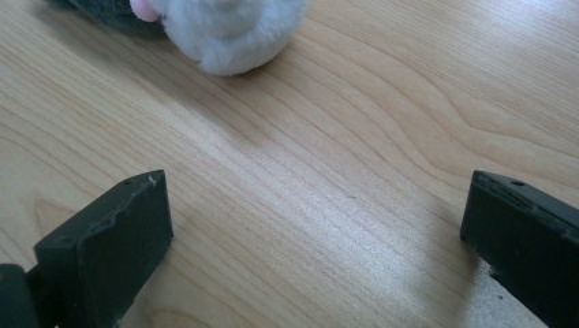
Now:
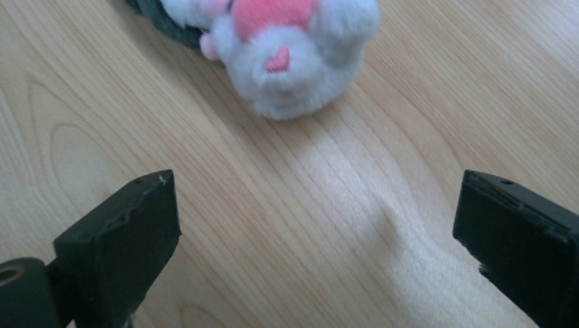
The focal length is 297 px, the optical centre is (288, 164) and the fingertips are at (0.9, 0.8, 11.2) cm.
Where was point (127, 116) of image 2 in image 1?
[62, 115]
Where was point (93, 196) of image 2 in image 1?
[21, 207]
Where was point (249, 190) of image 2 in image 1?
[215, 159]
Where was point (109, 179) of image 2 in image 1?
[43, 183]
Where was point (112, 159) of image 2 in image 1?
[45, 161]
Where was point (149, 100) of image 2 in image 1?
[87, 94]
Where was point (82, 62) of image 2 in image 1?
[5, 73]
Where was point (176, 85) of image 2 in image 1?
[117, 75]
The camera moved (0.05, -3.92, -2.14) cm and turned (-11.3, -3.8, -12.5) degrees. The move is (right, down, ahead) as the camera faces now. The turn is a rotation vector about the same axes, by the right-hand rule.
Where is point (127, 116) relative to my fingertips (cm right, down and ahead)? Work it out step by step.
Same point in image 1: (62, 115)
Lens distortion: small
Corrected for the turn = (62, 115) rotated by (11.3, 3.8, 12.5) degrees = (100, 8)
Parallax in y = 8 - 116 = -108 px
Pixels from centre = 8 - 164 = -156 px
Depth = (focal length * move down - pixels from centre * move ahead) / parallax = (297 * (-3.92) - (-156) * (-2.14)) / (-108) = (-1164.24 - 333.84) / (-108) = -1498.08 / (-108) = 13.9 cm
Right of the camera = (x - centre x) * depth / focal length = (127 - 288) * 13.9 / 297 = -7.5 cm
Down from the camera = (y - centre y) * depth / focal length = (116 - 164) * 13.9 / 297 = -2.2 cm
Offset = (right, down, depth) - fingertips = (-7.5, -2.2, 13.9) - (0.9, 0.8, 11.2) = (-8.4, -3.0, 2.7) cm
Is that point where the fingertips would close? no
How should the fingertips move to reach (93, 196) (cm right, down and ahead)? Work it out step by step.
Same point in image 1: (21, 207)
Lens distortion: small
Corrected for the turn = (21, 207) rotated by (11.3, 3.8, 12.5) degrees = (56, 94)
Parallax in y = 94 - 196 = -102 px
Pixels from centre = 94 - 164 = -70 px
Depth = (focal length * move down - pixels from centre * move ahead) / parallax = (297 * (-3.92) - (-70) * (-2.14)) / (-102) = (-1164.24 - 149.8) / (-102) = -1314.04 / (-102) = 12.9 cm
Right of the camera = (x - centre x) * depth / focal length = (93 - 288) * 12.9 / 297 = -8.5 cm
Down from the camera = (y - centre y) * depth / focal length = (196 - 164) * 12.9 / 297 = 1.4 cm
Offset = (right, down, depth) - fingertips = (-8.5, 1.4, 12.9) - (0.9, 0.8, 11.2) = (-9.4, 0.6, 1.7) cm
Is that point where the fingertips would close? no
